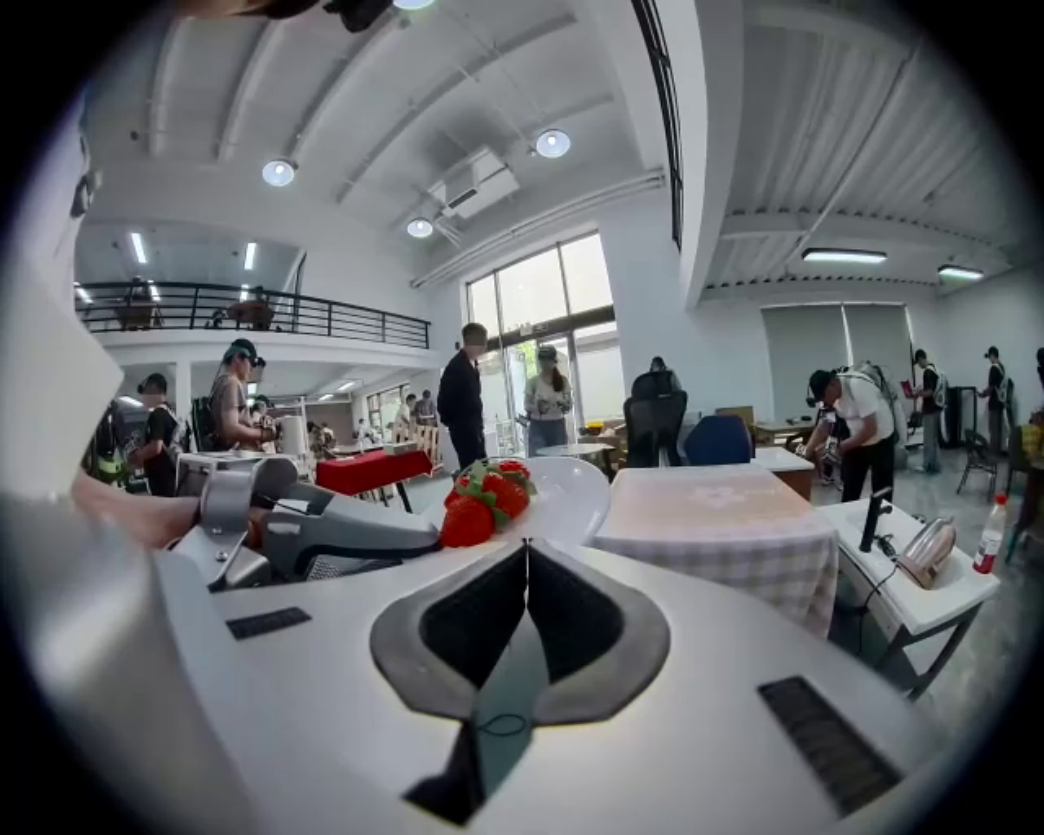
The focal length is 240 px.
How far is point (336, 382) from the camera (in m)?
5.45
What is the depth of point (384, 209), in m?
4.10
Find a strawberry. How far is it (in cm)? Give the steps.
Position in the image: (513, 499)
Opposite edges: (485, 479), (524, 508)
Size in the image = √((524 − 485)² + (508 − 479)²) = 49 px
Physical size ≈ 3.3 cm
Distance = focal length × physical size / size in the image = 240 × 3.3 / 49 = 16.2 cm
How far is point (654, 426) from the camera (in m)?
1.57
